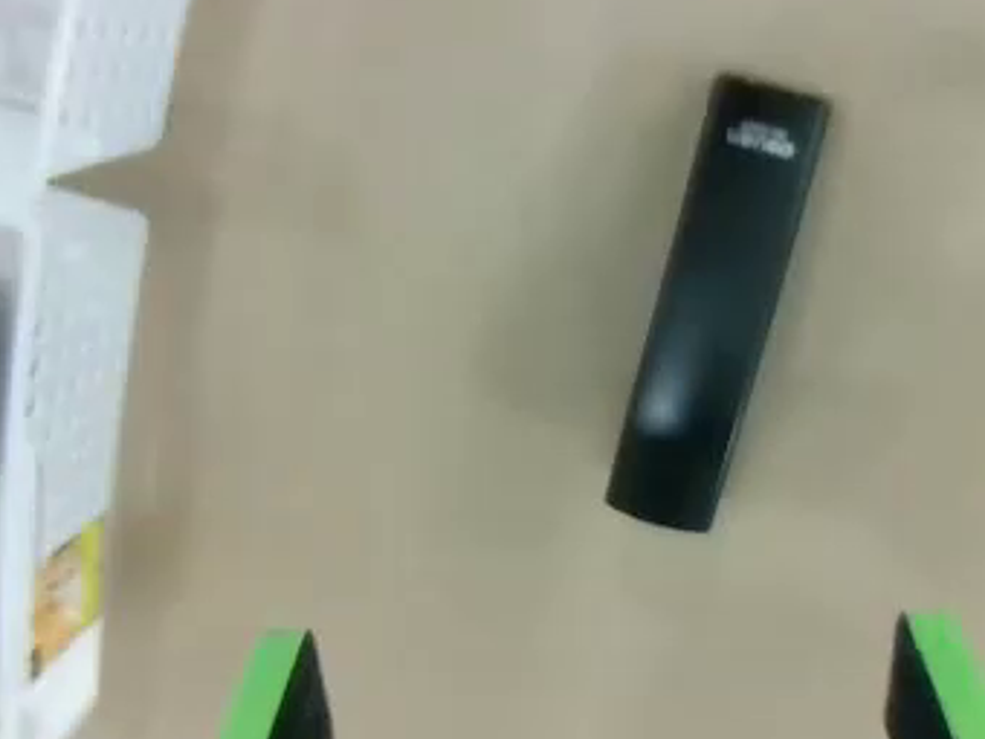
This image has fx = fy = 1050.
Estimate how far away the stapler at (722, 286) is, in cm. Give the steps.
Actual span ≈ 10.9 cm
Edge pixels: (659, 526), (775, 86)
Span in the image = sqrt((775 - 659)^2 + (526 - 86)^2) = 455 px
Depth = focal length * actual span / span in the image = 1050 * 10.9 / 455 = 25.2 cm
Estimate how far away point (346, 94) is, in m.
0.294
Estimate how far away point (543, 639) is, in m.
0.321
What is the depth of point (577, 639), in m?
0.319
